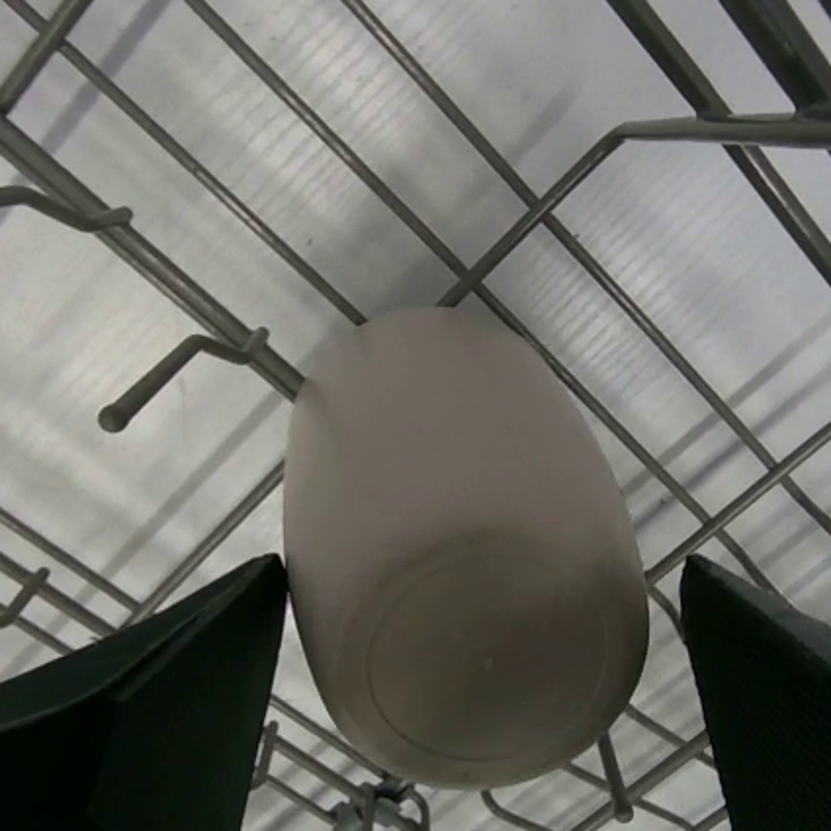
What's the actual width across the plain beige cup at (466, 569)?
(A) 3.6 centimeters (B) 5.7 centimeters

(B) 5.7 centimeters

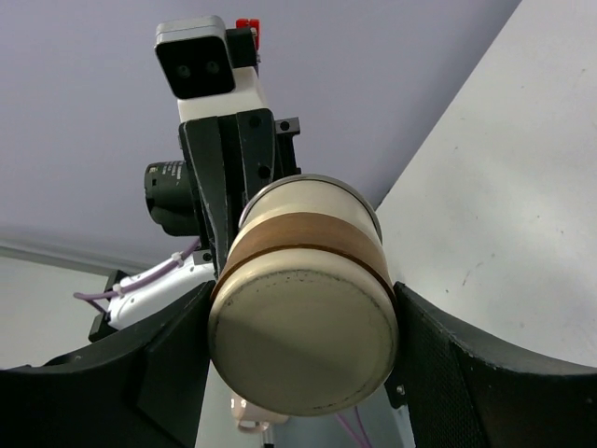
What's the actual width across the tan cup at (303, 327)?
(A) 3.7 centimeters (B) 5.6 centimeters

(B) 5.6 centimeters

